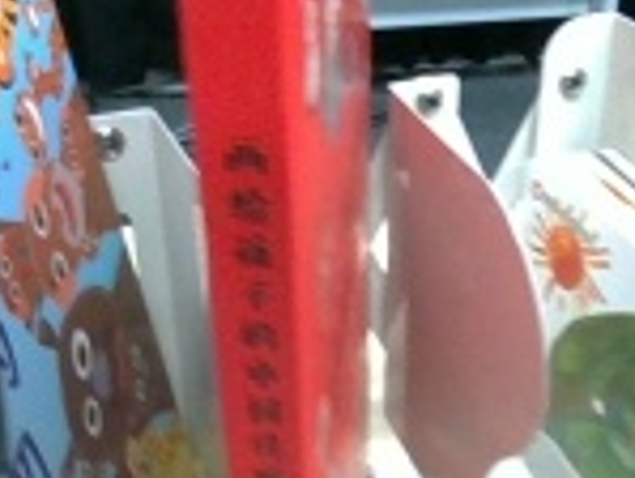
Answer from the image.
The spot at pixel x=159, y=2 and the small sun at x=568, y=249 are 2.0 meters apart.
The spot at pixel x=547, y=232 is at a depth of 0.3 meters.
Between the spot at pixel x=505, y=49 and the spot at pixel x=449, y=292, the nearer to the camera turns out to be the spot at pixel x=449, y=292.
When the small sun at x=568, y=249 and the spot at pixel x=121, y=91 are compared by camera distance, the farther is the spot at pixel x=121, y=91.
